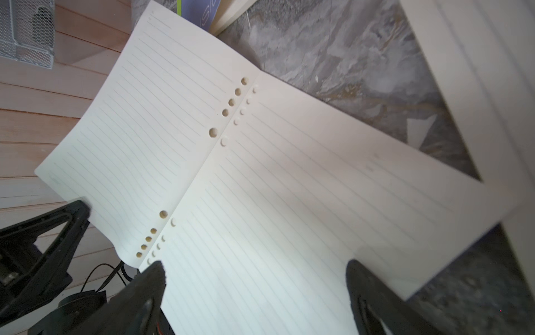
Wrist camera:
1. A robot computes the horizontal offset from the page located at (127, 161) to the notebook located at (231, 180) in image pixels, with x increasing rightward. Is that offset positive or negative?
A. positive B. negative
A. positive
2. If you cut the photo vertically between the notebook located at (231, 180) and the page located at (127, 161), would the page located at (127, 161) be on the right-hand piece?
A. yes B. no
B. no
